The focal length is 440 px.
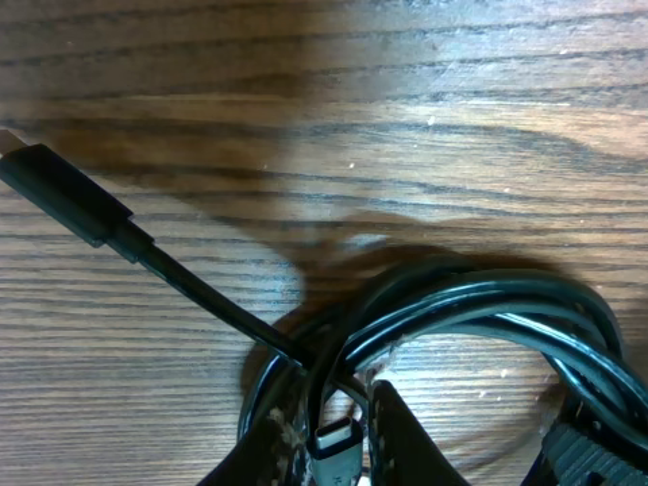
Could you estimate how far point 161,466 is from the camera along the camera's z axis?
15.5cm

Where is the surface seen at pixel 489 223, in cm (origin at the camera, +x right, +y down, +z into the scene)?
(4.1, -0.5, 10.7)

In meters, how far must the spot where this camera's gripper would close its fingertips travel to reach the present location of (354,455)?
0.014

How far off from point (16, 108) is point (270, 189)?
52 millimetres

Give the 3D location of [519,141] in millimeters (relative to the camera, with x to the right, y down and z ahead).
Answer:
(44, -23, 96)

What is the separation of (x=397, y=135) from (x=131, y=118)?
5.5 cm

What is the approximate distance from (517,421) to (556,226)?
80 mm

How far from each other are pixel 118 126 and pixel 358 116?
50 millimetres

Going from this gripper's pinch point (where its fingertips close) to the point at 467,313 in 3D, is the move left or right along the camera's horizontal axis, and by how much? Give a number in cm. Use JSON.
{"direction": "right", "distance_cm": 3.1}

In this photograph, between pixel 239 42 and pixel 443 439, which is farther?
pixel 443 439

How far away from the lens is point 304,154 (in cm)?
9.6

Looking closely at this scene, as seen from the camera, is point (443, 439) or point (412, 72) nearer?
point (412, 72)

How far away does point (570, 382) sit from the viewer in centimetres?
12.1

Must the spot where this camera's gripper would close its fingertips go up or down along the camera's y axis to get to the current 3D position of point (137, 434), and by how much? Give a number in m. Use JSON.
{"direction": "down", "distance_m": 0.028}

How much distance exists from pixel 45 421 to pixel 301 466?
0.100 metres

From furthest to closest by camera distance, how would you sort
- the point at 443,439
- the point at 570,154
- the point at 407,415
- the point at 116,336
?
1. the point at 443,439
2. the point at 116,336
3. the point at 570,154
4. the point at 407,415

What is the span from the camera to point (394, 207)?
0.104 metres

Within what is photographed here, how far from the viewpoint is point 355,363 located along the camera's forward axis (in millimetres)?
107

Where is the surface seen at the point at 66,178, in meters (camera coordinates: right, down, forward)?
(-0.049, -0.012, 0.086)

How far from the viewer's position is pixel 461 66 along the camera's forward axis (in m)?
0.087

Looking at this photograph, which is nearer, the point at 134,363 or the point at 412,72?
the point at 412,72

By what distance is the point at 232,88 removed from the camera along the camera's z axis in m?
0.088

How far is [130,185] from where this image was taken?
3.89 inches

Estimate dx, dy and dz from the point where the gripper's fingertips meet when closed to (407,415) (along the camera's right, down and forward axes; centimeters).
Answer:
(1.1, -0.5, -2.2)

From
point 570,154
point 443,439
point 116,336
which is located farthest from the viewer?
point 443,439

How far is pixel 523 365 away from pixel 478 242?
52mm

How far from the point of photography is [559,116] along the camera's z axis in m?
0.093
